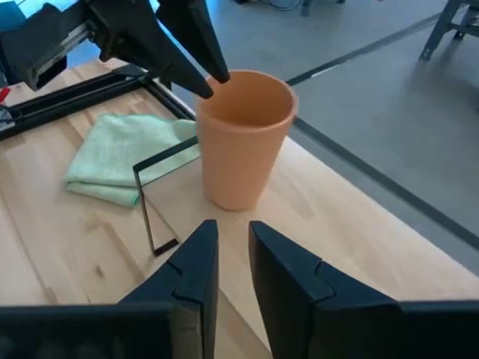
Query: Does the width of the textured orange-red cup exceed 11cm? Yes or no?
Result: no
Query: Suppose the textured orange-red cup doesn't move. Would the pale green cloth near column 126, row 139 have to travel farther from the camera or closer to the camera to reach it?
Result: closer
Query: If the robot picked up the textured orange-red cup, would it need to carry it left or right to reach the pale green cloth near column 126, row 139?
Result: left
